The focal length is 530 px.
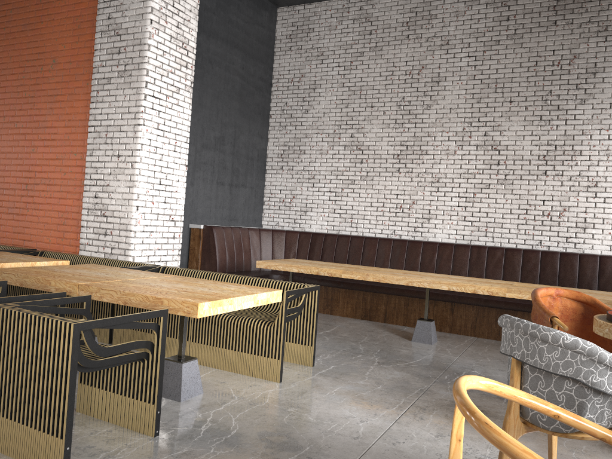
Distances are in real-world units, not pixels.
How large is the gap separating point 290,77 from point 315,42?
707 millimetres

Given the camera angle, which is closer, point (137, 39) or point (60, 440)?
point (60, 440)

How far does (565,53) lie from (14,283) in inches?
279

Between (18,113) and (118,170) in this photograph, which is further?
(18,113)

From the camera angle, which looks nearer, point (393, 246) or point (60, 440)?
point (60, 440)

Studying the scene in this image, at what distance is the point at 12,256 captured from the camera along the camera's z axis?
5.06 metres

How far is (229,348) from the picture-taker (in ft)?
14.4

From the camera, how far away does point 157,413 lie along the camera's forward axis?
300 cm

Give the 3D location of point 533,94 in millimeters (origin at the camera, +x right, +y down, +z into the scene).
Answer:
(3154, -1719, 7349)

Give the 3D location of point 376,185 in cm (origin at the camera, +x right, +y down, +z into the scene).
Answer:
(110, -52, 832)

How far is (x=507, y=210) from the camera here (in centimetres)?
744

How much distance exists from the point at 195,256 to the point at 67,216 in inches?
70.5

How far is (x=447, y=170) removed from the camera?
783 cm

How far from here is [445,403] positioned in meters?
3.96

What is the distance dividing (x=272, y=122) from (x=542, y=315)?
6.38 meters

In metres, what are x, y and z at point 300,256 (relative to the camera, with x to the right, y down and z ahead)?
(-0.09, 0.58, 8.25)

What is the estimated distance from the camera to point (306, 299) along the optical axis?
15.6 feet

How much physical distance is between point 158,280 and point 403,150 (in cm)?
511

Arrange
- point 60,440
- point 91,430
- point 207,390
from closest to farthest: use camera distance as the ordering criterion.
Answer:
point 60,440
point 91,430
point 207,390

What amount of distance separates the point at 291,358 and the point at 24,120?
4.68 m

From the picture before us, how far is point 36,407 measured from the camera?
257 cm

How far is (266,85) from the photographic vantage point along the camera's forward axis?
910cm

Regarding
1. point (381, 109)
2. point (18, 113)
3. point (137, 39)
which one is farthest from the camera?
point (381, 109)
